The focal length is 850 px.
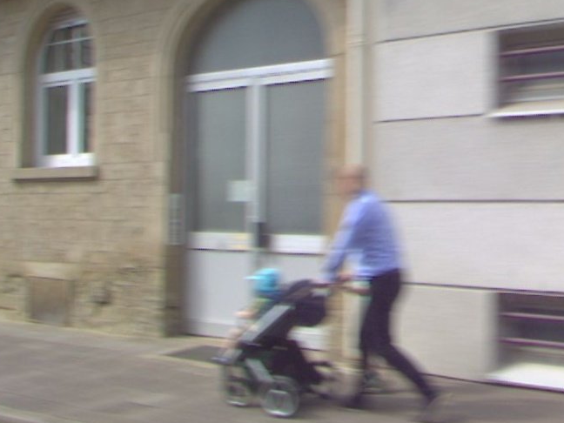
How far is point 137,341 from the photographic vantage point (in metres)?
9.76

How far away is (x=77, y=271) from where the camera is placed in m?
10.8

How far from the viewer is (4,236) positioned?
12.0 metres

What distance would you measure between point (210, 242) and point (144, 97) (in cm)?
176

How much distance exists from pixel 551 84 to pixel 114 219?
221 inches

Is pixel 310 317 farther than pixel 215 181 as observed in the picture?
No

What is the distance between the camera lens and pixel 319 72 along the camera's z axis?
27.7 ft

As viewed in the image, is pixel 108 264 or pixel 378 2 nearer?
pixel 378 2

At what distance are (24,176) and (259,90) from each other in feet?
12.8

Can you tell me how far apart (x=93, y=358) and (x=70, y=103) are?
141 inches

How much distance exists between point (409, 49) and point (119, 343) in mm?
4515

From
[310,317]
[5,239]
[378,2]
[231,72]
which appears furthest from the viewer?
[5,239]

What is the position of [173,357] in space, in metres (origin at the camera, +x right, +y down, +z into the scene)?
(-0.98, 1.34, 8.72)

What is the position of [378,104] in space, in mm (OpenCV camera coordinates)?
(863, -922, 7678)

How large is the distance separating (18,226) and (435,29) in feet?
21.7

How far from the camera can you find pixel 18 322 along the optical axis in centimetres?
1155

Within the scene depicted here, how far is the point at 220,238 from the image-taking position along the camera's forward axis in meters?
9.44

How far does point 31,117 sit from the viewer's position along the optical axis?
39.0ft

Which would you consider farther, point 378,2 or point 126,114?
point 126,114

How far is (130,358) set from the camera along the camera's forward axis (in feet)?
29.3

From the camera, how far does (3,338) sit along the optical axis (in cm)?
1055

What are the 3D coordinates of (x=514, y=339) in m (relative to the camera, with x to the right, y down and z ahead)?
(1.90, 1.02, 6.84)

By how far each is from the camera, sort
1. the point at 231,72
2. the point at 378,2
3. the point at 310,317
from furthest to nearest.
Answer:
the point at 231,72 > the point at 378,2 > the point at 310,317
